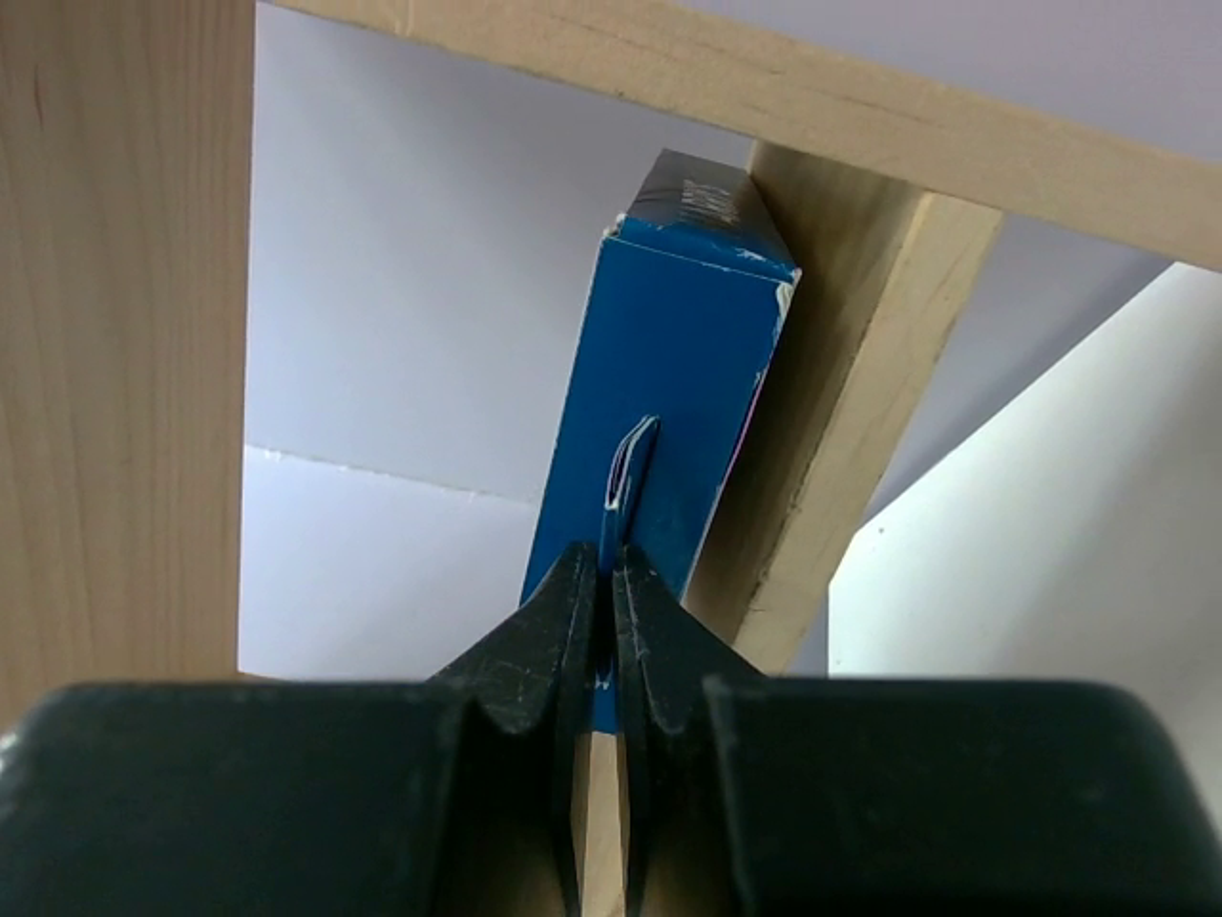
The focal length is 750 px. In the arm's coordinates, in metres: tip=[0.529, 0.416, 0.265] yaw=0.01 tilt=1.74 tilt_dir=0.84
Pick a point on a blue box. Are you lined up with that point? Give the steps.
Blue box: pixel (697, 276)
Going straight down, the gripper lands at: (681, 573)
Error right in the picture ≈ 0.054 m
Error up in the picture ≈ -0.020 m (measured in the arm's xy plane; from this camera angle, the point appears above the landing spot)
Picture right, in the arm's axes = (cos(yaw), sin(yaw)) = (cos(0.01), sin(0.01)) = (1.000, 0.010)
Picture up, in the arm's axes = (-sin(yaw), cos(yaw)) = (-0.010, 1.000)
Move = error right × picture right + error up × picture up = 0.054 × (1.000, 0.010) + (-0.020) × (-0.010, 1.000) = (0.054, -0.019) m
New position = tip + move = (0.529, 0.416) + (0.054, -0.019) = (0.583, 0.397) m
Length of the move = √(0.054² + (-0.019)²) = 0.057 m
Lined up (within 0.02 m)? 0.057 ≥ 0.02, so no
